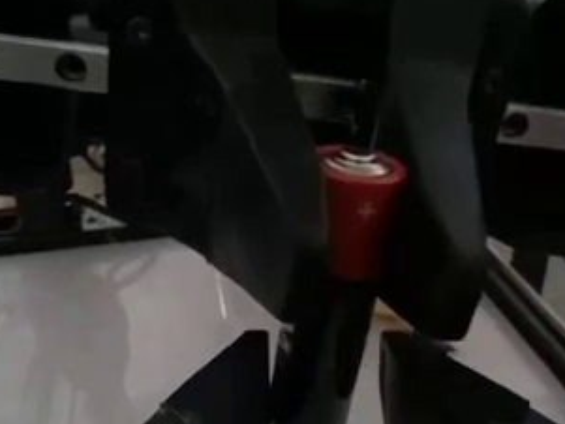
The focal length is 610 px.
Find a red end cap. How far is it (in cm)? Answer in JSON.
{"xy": [361, 188], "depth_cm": 8.3}
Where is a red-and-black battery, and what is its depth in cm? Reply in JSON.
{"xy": [320, 355], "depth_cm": 8.9}
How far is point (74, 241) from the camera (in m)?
0.58
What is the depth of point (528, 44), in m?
0.14
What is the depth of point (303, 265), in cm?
7.9
